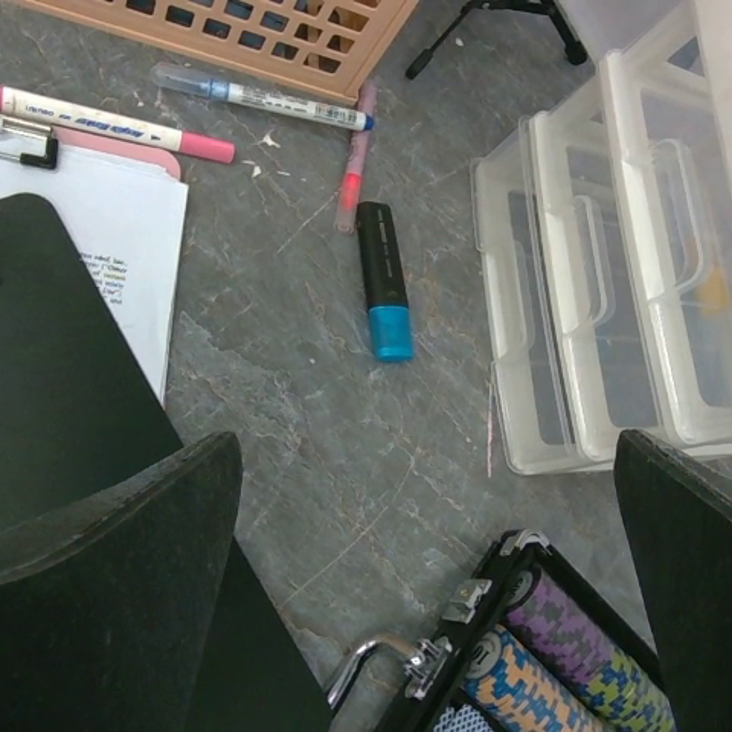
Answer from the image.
What's the straight-line gap from fingertip to the blue-capped marker?
The separation between the fingertips and the blue-capped marker measures 27.2cm.
